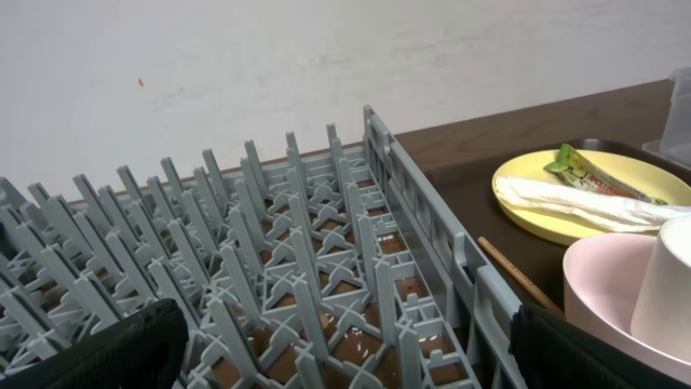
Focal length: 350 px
How far must the jaws travel forward to reach the level of the plate at pixel <557, 227>? [cm]
22.9 centimetres.

How far forward must the end effector still travel before its fingertips come level with the cup at pixel <661, 320>? [cm]
8.2 centimetres.

To aim at the cup at pixel <661, 320>, where should the TCP go, across and up or down? [cm]
Right: 18.7 centimetres, down: 8.5 centimetres.

is the plate at pixel <557, 227> on the gripper's right side
Reply YES or NO.
YES.

